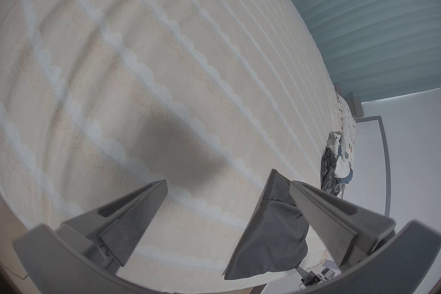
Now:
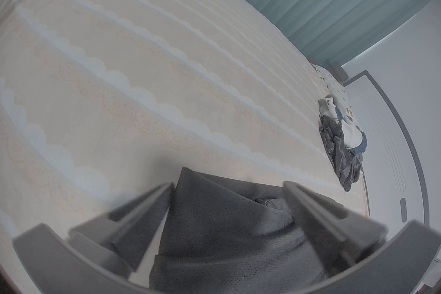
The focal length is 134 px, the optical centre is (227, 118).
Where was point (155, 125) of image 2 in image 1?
[268, 149]
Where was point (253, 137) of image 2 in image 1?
[292, 157]
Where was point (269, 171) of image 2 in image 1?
[293, 175]
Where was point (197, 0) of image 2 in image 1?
[280, 39]
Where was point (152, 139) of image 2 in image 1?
[266, 156]
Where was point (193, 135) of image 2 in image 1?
[276, 155]
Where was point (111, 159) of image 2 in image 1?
[255, 163]
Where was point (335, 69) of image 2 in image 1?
[354, 103]
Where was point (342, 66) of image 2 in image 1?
[361, 103]
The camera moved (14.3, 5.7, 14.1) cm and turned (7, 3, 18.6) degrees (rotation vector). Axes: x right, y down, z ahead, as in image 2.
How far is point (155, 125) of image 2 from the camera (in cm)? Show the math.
Match in image 1: (268, 149)
Lens distortion: too large to triangulate
Estimated depth ≈ 10.3 cm
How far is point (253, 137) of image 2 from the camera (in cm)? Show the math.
Match in image 1: (292, 157)
Lens distortion: too large to triangulate
Estimated depth ≈ 16.6 cm
